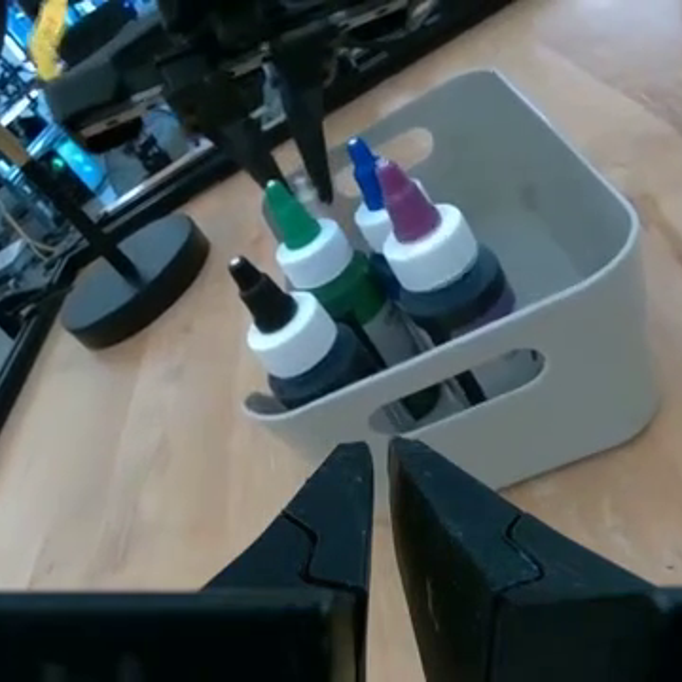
The small white cap seen at [292, 349]: nearer than 5in to the end effector's fingertips? (yes/no)

Yes

In order to align with the small bottle seen at [455, 296], should the arm translate left or right?

Right

Give the fingertip-relative position of the green-bodied bottle seen at [324, 268], gripper frame. Round it.

Left 0in, up 0in and forward 5in

